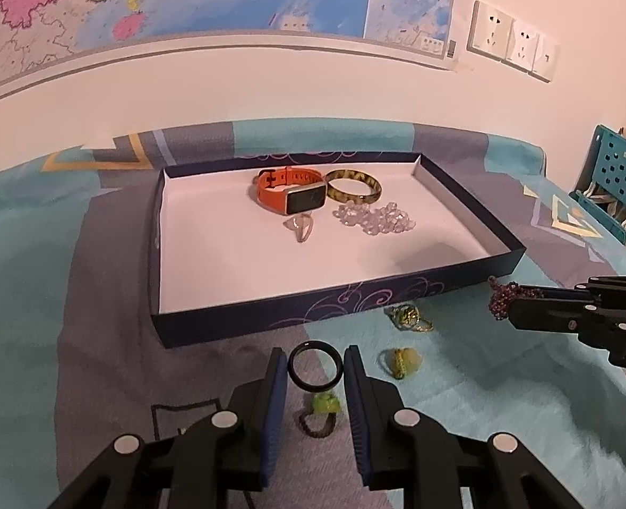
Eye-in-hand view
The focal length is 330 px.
Depth to pixel (260, 389), please.
Options: 9.4 centimeters | 20.1 centimeters | 43.0 centimeters | 92.0 centimeters
9.4 centimeters

How far is pixel (194, 126) from me, looking through this camera?
Options: 34.4 centimeters | 23.3 centimeters
34.4 centimeters

Verify: pixel (57, 300) has smaller depth from the camera than pixel (159, 192).
Options: No | Yes
Yes

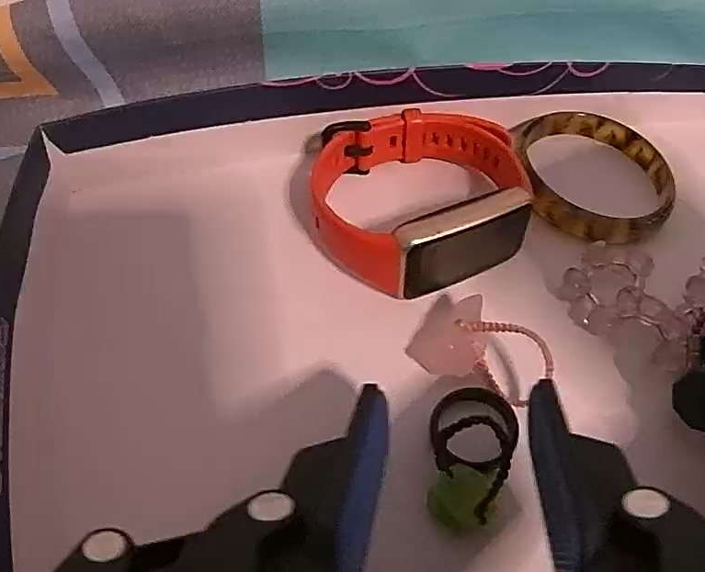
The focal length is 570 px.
Depth to pixel (176, 34), please.
Options: 21.3 centimeters | 32.5 centimeters
21.3 centimeters

How far is pixel (409, 470) from me, looking through this camera?
Options: 6.7 centimeters | 13.1 centimeters | 25.7 centimeters
13.1 centimeters

Verify: pixel (490, 81) has smaller depth from the camera than pixel (561, 368).
Options: No | Yes
No

